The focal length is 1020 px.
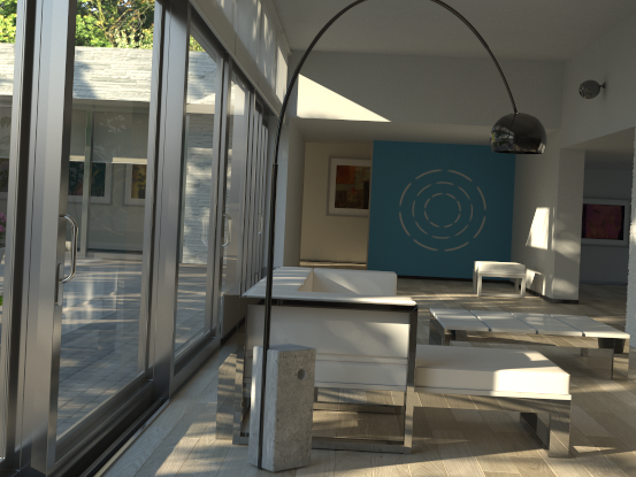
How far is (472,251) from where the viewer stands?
16344 millimetres

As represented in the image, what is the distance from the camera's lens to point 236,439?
443 cm

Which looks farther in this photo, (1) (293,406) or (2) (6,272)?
(1) (293,406)

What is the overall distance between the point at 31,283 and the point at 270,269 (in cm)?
96

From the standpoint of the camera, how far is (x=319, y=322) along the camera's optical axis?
449 cm

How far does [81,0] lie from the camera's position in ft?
12.2

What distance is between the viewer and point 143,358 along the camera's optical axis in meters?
5.26

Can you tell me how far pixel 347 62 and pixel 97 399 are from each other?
9164 mm

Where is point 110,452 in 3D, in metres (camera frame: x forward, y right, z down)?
(4.19, -0.84, 0.87)

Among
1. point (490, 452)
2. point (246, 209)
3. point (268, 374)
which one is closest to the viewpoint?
point (268, 374)

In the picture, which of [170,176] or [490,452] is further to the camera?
[170,176]

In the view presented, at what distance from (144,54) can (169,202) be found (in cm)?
82

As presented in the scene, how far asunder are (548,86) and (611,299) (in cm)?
320

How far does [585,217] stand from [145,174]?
13.4m

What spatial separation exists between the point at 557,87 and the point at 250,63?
580 cm

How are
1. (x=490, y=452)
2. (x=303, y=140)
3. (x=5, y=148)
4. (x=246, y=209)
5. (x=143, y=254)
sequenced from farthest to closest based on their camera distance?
(x=303, y=140) > (x=246, y=209) > (x=143, y=254) > (x=490, y=452) > (x=5, y=148)

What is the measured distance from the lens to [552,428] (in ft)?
14.7

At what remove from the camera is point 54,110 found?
3.43 m

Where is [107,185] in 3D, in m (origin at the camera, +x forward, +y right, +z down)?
(4.29, -0.89, -0.22)

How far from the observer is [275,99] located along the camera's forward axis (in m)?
11.1

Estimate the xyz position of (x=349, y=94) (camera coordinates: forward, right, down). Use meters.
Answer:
(12.91, 0.39, -1.83)

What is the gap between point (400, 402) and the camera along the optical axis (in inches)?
177

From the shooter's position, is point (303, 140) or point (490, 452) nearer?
point (490, 452)
